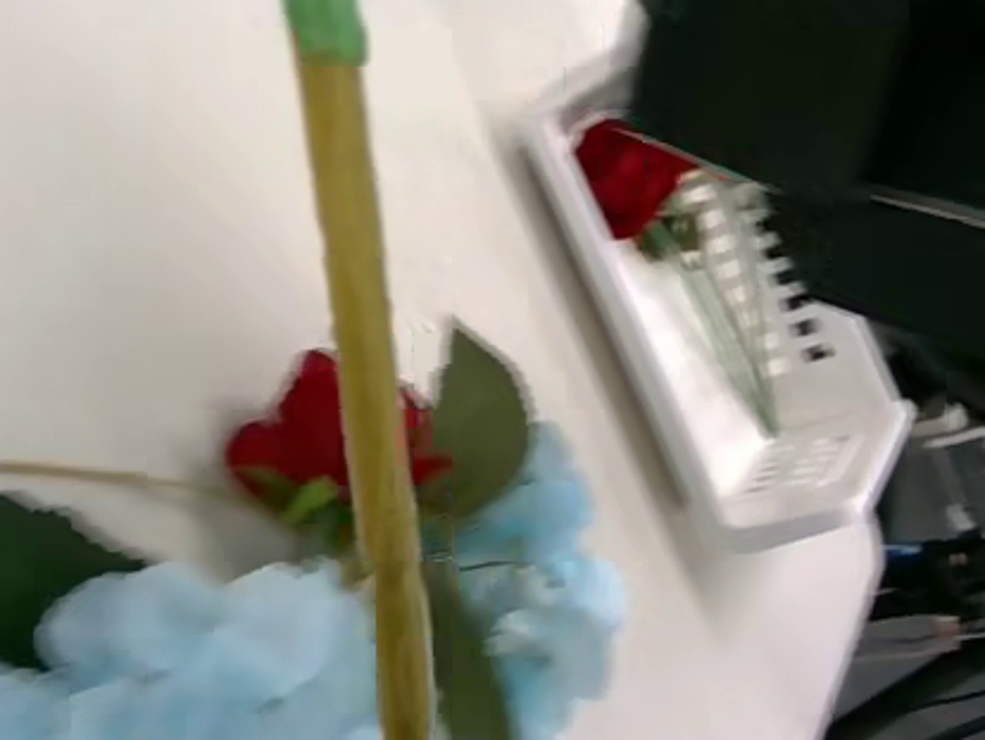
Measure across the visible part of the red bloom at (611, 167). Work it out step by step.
Physical size ~ 7.6 cm
Edges: (580, 142), (660, 206)
Size in pixels = sqrt((660 - 580)**2 + (206 - 142)**2) = 102 px
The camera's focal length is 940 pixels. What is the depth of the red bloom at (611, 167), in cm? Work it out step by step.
Depth = focal length * physical size / size in pixels = 940 * 7.6 / 102 = 70.0 cm
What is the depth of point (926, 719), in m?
3.021
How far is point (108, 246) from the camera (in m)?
0.392
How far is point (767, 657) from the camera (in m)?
0.707
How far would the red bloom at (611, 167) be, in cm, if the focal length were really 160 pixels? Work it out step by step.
Depth = focal length * physical size / size in pixels = 160 * 7.6 / 102 = 11.9 cm
